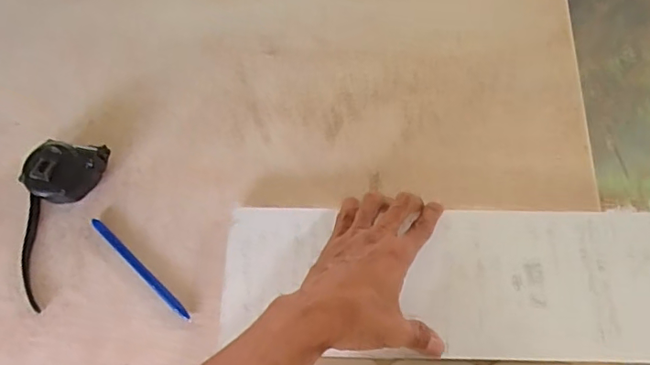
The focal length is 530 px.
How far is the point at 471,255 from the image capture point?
0.471m

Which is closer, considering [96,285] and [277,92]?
[96,285]

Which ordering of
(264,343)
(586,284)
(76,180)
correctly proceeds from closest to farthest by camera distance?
(264,343) < (586,284) < (76,180)

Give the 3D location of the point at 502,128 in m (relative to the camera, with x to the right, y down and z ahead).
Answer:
(0.181, -0.055, 0.533)

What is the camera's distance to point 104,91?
567 mm

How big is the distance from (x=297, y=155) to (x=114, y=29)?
256 mm

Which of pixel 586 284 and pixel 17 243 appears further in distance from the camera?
pixel 17 243

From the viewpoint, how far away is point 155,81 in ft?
1.855

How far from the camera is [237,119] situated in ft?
1.791

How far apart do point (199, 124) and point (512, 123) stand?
0.318 m

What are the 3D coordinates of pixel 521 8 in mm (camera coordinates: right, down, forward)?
(215, -191, 570)

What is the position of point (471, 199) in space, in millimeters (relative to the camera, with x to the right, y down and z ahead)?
(143, 17, 510)

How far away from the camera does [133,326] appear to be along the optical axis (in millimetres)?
487

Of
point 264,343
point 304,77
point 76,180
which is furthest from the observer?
point 304,77

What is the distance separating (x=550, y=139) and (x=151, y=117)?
0.405 meters

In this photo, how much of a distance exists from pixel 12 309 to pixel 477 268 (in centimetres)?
41.5

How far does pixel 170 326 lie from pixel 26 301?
133 mm

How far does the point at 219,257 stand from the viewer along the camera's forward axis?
0.499 m

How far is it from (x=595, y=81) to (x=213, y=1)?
1218 millimetres

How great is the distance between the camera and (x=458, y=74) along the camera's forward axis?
55.5 centimetres

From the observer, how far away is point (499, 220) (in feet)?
1.581

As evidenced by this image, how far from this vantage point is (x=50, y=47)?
1.918 ft

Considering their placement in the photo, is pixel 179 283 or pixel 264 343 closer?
pixel 264 343
